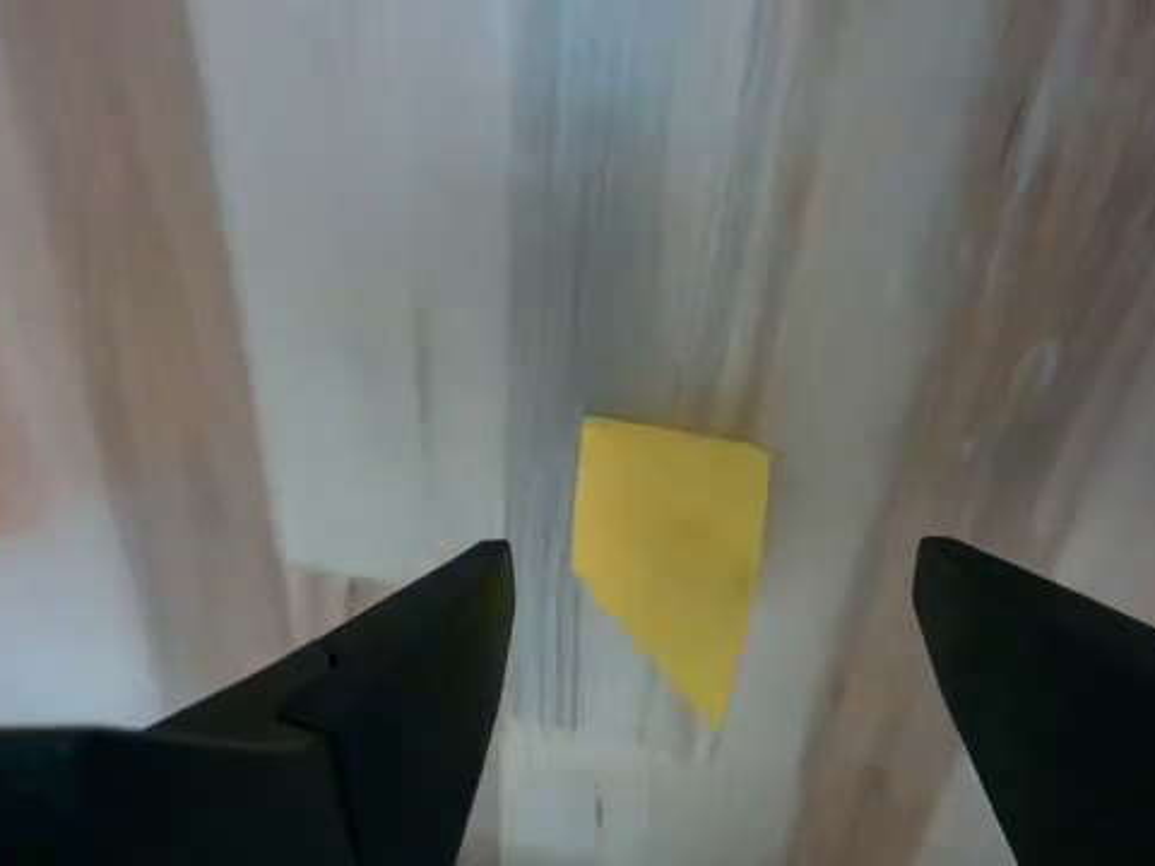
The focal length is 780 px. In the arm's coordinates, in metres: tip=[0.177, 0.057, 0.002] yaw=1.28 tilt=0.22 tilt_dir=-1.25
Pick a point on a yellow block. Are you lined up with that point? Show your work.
Yellow block: pixel (677, 559)
Spot straight below the gripper: (719, 538)
Gap right in the image: about -0.006 m
Gap up in the image: about -0.004 m
Image right, in the arm's axes = (cos(yaw), sin(yaw)) = (cos(1.28), sin(1.28)) = (0.287, 0.958)
Image up, in the arm's axes = (-sin(yaw), cos(yaw)) = (-0.958, 0.287)
Move = gap right * image right + gap up * image up = -0.006 * (0.287, 0.958) + (-0.004) * (-0.958, 0.287) = (0.002, -0.007) m
Goal = tip + move = (0.177, 0.057) + (0.002, -0.007) = (0.179, 0.050) m
Length of the move = sqrt(0.002^2 + (-0.007)^2) = 0.007 m
Lined up (within 0.02 m)? 0.007 < 0.02, so yes
